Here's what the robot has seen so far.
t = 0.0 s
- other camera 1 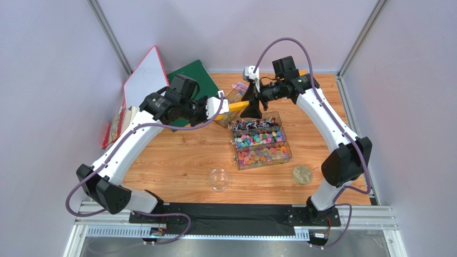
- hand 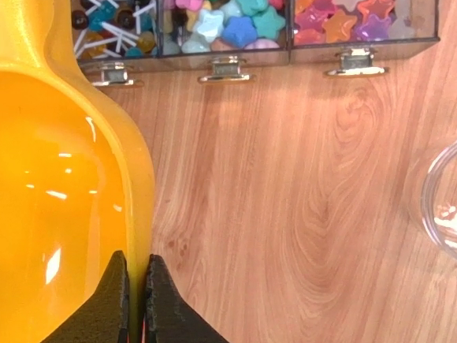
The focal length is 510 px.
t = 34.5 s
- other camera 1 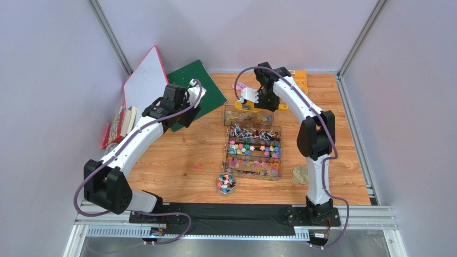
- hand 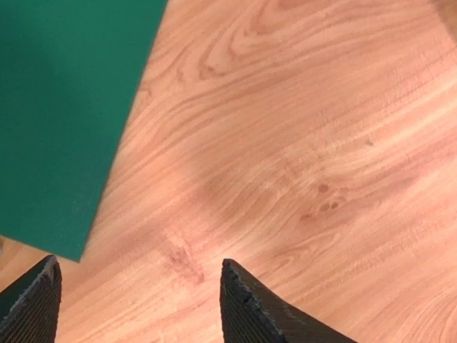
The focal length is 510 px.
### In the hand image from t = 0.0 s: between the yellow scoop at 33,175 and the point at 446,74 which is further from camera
The point at 446,74

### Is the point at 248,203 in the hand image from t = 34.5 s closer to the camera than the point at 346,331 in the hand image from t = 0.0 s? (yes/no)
Yes

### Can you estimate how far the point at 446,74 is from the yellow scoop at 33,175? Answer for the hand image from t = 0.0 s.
0.304 m

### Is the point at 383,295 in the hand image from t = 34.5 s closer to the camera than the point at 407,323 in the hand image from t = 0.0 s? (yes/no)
Yes

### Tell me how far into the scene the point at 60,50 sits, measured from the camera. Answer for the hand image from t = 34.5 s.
0.293 m

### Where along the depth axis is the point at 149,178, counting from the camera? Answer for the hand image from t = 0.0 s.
0.130 m

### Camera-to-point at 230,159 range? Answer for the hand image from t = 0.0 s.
0.390 m

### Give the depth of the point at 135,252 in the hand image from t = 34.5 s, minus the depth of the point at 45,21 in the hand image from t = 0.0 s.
0.200 m

